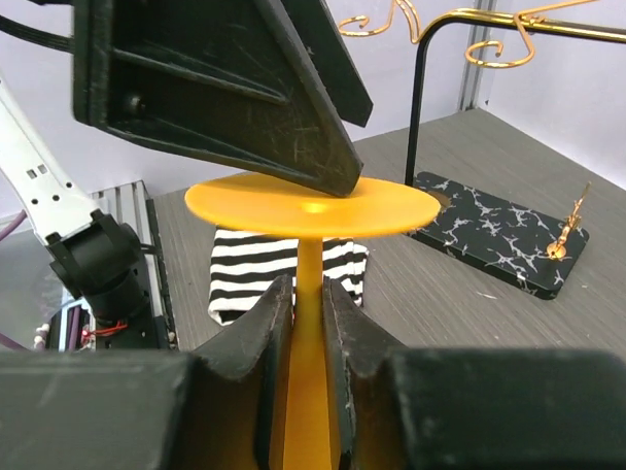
What is the true 3D distance from the spot at [236, 37] to the spot at [303, 38]? -> 9.0 cm.
The spot at [348, 226] is how far from the camera? -> 10.4 cm.
I need the depth offset of the spot at [380, 11] relative to the spot at [418, 72], please. -> 21.9 cm.
Q: distance between the spot at [418, 72] and the spot at [426, 171]? -> 20.3 cm.
Depth of the spot at [426, 171] minus depth of the spot at [303, 38]? -> 48.5 cm.
What distance is the spot at [236, 37] from the camera at? -> 11.0 cm.
